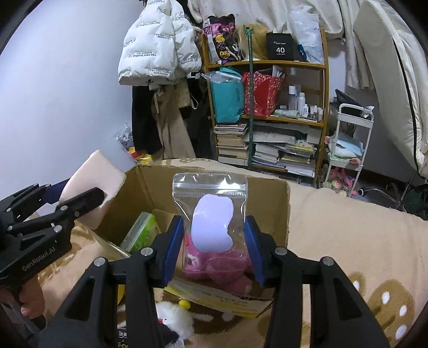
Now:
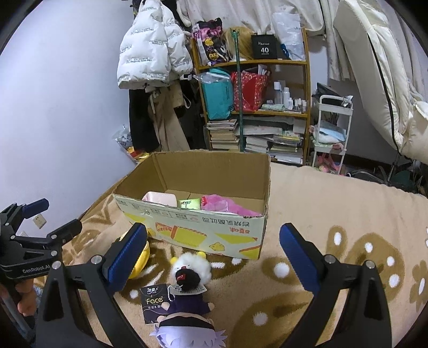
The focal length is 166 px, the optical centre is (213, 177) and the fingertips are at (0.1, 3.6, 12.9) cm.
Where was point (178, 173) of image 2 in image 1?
[166, 192]
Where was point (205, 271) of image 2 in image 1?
[185, 328]
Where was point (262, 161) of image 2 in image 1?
[277, 188]
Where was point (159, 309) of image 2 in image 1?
out of view
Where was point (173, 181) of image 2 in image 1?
[162, 200]
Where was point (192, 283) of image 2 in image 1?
[170, 337]
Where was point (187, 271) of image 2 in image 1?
[163, 327]
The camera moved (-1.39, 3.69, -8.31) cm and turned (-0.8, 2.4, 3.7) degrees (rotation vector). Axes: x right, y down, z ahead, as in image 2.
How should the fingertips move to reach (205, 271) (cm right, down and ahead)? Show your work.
Same point in image 1: (185, 328)
Lens distortion: too large to triangulate
Depth: about 21.1 cm
Right of the camera: about -1.2 cm
Down from the camera: about 13.5 cm
Offset = (right, down, depth) - fingertips = (-1.2, 13.5, 21.1) - (0.1, 3.6, 12.9) = (-1.3, 9.9, 8.2) cm
Between the fingers? no
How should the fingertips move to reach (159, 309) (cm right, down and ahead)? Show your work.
Same point in image 1: out of view, so can't triangulate
Depth: about 16.6 cm
Right of the camera: about -7.6 cm
Down from the camera: about 18.4 cm
Offset = (right, down, depth) - fingertips = (-7.6, 18.4, 16.6) - (0.1, 3.6, 12.9) = (-7.7, 14.8, 3.7) cm
Between the fingers? no
